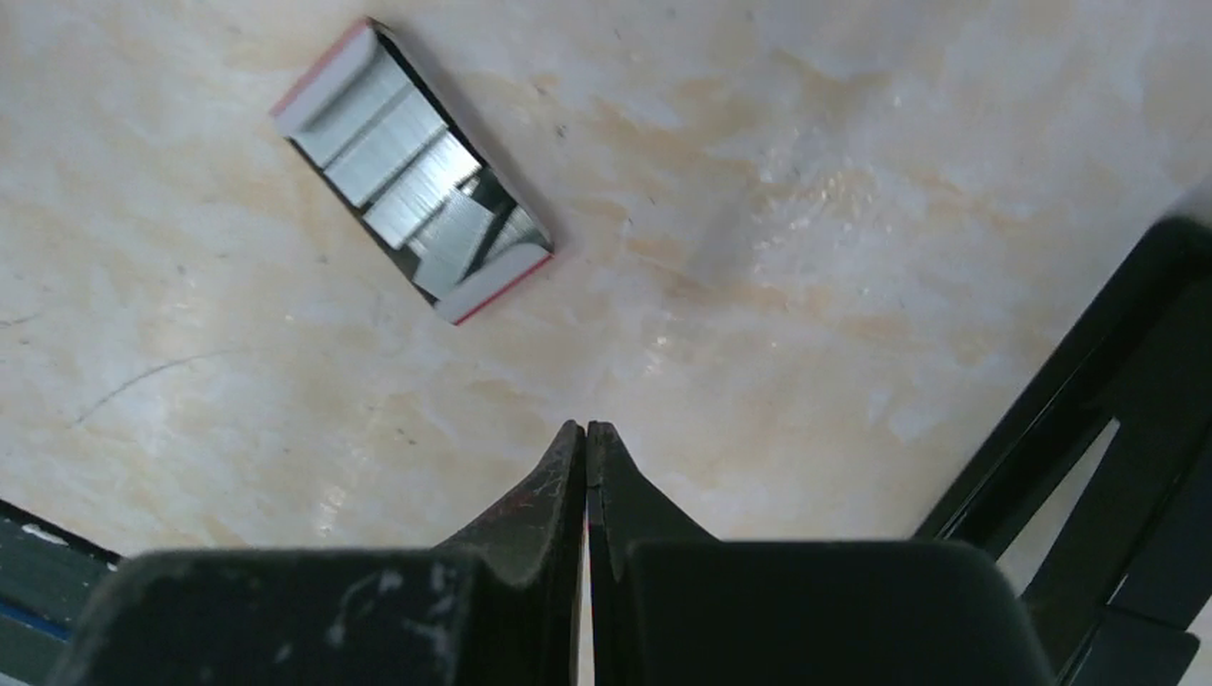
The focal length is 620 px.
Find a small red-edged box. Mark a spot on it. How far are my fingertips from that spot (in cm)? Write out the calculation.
Where the fingertips would meet: pixel (589, 432), depth ≈ 14.9 cm
Small red-edged box: pixel (363, 117), depth ≈ 15.7 cm
Forward = object depth - fingertip depth = 15.7 - 14.9 = 0.8 cm
Right of the fingertips ≈ -5.8 cm
Down from the fingertips ≈ -7.9 cm
Distance = √(forward² + right² + down²) = √(0.8² + (-5.8)² + (-7.9)²) = 9.8 cm
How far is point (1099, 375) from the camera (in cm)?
16.4
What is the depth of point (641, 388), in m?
0.19
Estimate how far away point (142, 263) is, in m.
0.20
